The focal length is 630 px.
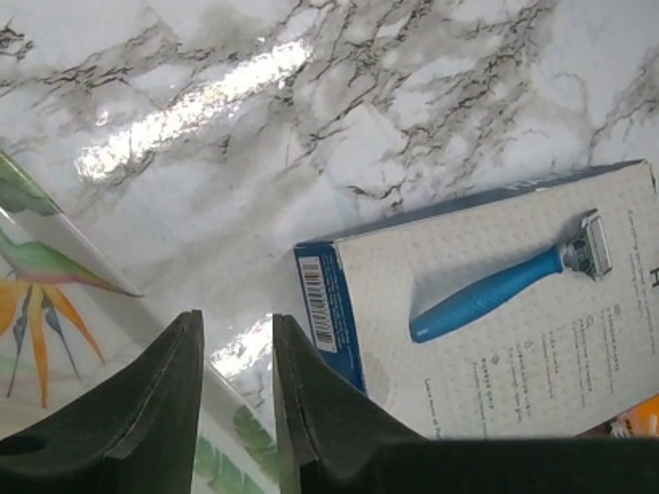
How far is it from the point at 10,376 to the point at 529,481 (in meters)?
0.204

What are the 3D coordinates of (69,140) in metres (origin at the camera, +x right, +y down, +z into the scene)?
(-0.093, -0.038, 0.217)

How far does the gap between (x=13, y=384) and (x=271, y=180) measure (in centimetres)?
12.4

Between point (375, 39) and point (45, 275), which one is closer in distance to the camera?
point (45, 275)

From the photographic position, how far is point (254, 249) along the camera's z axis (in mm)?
252

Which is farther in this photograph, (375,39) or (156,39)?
(375,39)

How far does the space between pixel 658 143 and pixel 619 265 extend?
11.9 cm

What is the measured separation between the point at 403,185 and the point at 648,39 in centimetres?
20.4

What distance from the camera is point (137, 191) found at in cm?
22.9

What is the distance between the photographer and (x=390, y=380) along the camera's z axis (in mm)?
240

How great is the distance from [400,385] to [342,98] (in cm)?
12.4

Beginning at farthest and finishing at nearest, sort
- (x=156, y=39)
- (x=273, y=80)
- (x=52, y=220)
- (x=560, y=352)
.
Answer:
(x=560, y=352) > (x=273, y=80) > (x=156, y=39) > (x=52, y=220)

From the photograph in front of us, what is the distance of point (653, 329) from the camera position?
32.0 centimetres

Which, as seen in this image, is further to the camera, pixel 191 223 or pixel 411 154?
pixel 411 154

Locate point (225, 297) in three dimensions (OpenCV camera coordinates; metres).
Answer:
(-0.041, 0.020, 0.245)

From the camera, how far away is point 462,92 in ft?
1.023

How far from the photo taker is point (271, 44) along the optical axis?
0.260 metres

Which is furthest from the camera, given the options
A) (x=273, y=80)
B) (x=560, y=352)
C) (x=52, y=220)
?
(x=560, y=352)

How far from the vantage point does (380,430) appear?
0.082 metres

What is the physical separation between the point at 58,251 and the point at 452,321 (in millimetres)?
150

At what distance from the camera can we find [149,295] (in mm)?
229

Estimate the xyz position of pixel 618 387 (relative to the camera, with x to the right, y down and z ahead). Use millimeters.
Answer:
(134, 65, 306)

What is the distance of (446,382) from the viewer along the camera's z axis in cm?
25.2
